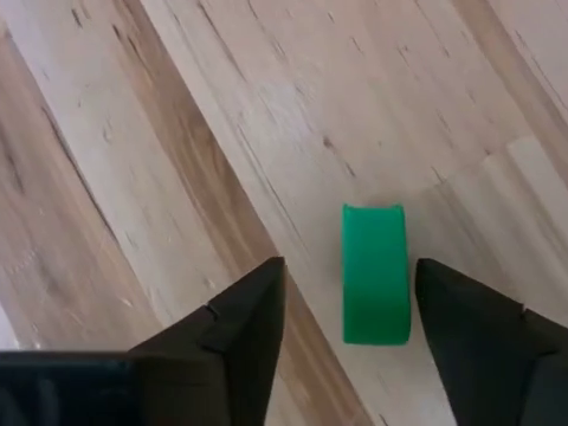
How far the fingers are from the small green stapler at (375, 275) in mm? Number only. 11
